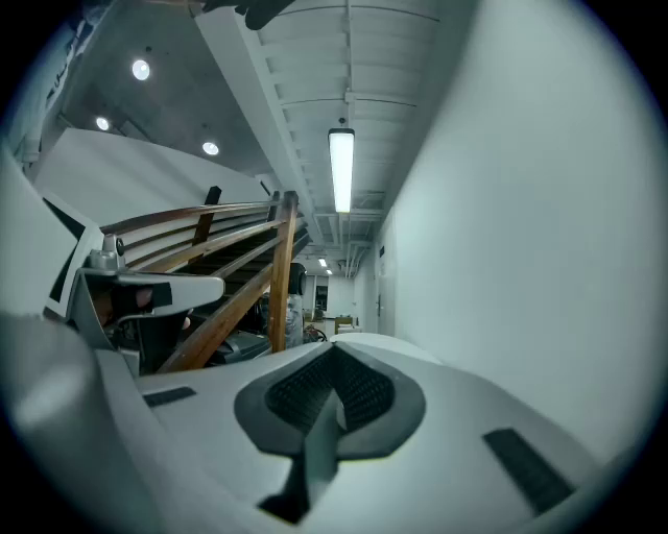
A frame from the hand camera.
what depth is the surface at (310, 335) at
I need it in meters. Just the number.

2.522

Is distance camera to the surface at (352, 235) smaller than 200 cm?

no

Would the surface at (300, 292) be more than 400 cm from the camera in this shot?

no

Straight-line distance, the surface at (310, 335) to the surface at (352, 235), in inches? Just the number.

81.7

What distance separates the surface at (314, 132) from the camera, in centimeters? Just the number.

115.5

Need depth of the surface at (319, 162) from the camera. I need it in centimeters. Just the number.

151.2

